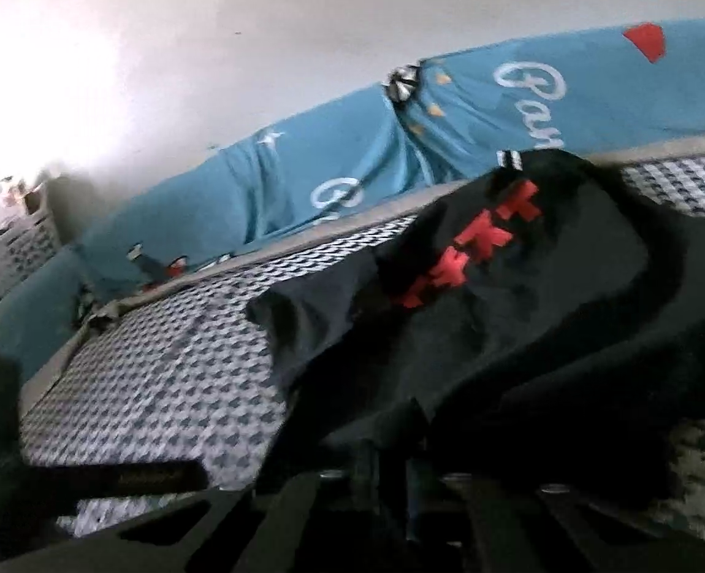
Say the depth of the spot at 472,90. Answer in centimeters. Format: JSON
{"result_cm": 52.4}
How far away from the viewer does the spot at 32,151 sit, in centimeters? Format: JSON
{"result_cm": 85.8}
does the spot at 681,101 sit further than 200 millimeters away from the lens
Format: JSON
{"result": true}
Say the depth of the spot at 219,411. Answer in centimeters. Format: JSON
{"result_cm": 37.5}
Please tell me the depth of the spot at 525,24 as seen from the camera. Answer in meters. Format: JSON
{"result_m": 0.549}
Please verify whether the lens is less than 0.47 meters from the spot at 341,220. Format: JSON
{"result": false}
